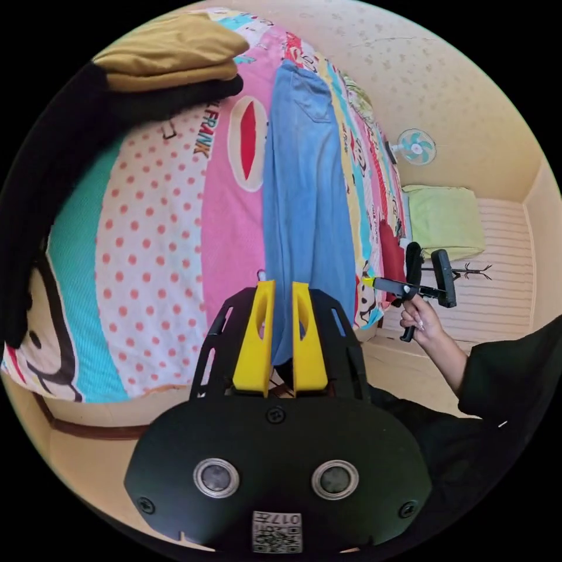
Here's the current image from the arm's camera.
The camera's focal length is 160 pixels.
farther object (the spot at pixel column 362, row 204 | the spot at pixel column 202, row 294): The spot at pixel column 362, row 204
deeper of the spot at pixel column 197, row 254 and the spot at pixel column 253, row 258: The spot at pixel column 253, row 258
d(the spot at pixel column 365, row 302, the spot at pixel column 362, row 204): 12 inches
